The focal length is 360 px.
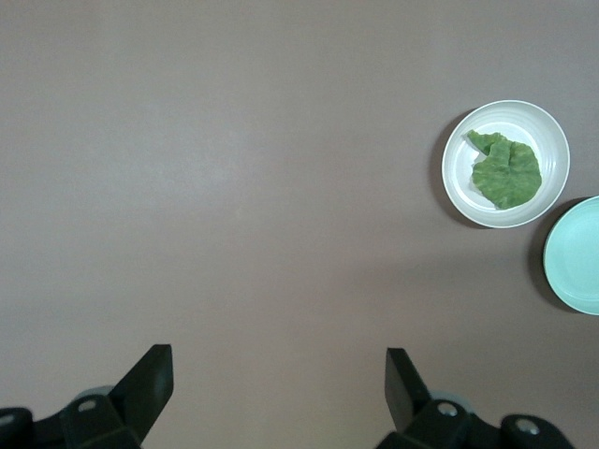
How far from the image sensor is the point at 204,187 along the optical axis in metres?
0.599

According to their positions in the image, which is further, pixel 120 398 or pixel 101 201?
pixel 101 201

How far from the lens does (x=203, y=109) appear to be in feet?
1.916

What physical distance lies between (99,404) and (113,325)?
596mm

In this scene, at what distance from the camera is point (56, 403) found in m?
0.648

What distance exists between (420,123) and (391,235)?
0.187 m

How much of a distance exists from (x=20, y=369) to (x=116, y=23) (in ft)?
2.024

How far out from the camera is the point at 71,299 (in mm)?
626

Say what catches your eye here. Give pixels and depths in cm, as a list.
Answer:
- plate (552,149): 56.4 cm
- lettuce (506,170): 56.8 cm
- table (277,370): 63.3 cm

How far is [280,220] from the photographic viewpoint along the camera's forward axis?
23.74 inches

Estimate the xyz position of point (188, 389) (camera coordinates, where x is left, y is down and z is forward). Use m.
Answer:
(0.202, 0.286, 0.640)

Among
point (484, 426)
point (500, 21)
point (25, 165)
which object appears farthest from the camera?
point (25, 165)

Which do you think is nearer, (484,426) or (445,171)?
(484,426)

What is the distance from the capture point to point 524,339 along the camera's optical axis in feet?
2.030

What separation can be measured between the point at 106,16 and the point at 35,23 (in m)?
0.114

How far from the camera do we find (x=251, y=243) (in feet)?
1.996

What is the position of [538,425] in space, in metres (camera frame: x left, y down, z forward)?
(-0.062, 0.052, 0.094)

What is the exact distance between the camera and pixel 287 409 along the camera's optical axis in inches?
25.23
